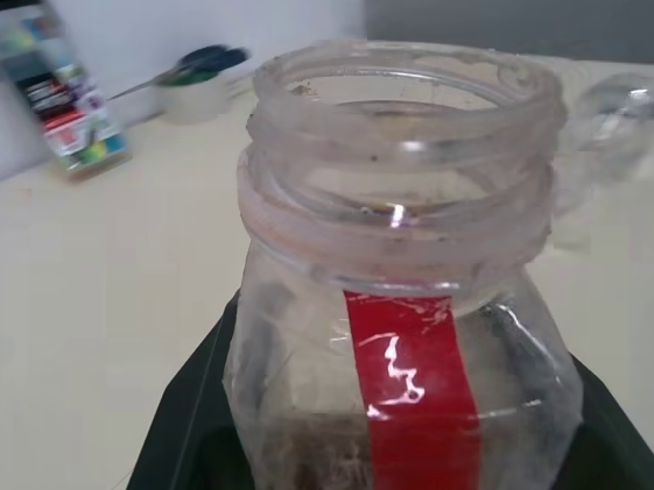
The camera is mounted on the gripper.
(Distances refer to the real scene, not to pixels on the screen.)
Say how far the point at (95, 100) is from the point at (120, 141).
4.9 cm.
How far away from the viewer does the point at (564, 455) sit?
6.6 cm.
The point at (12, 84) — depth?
45.7 cm.
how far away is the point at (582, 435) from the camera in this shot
6.5 cm.
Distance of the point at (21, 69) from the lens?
46.3 cm.
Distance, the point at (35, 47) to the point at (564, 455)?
57.7 cm.
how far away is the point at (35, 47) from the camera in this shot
47.2 cm.
